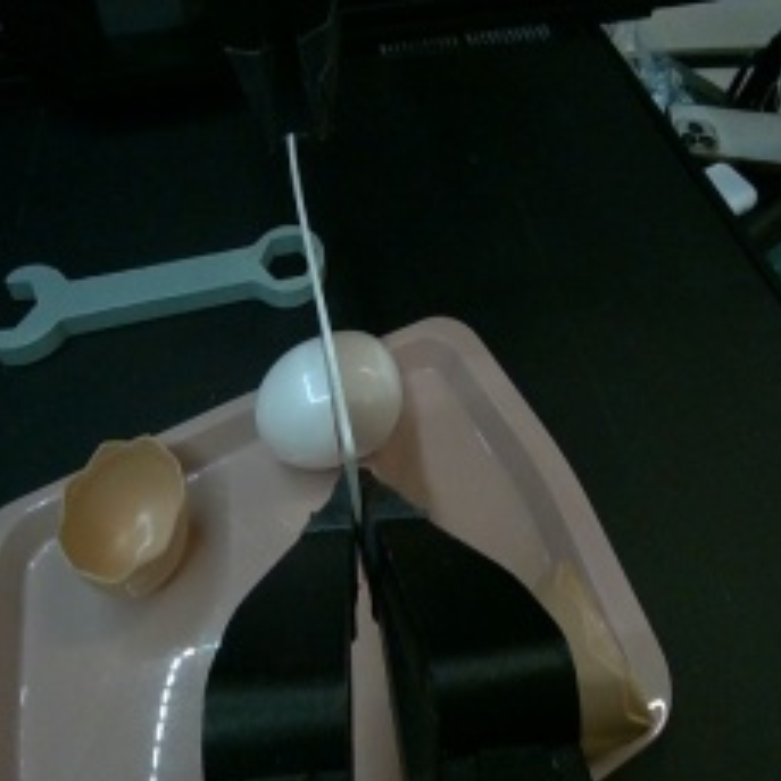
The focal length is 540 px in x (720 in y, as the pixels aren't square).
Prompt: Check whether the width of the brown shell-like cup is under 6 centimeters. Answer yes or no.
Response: yes

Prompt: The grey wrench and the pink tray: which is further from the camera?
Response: the grey wrench

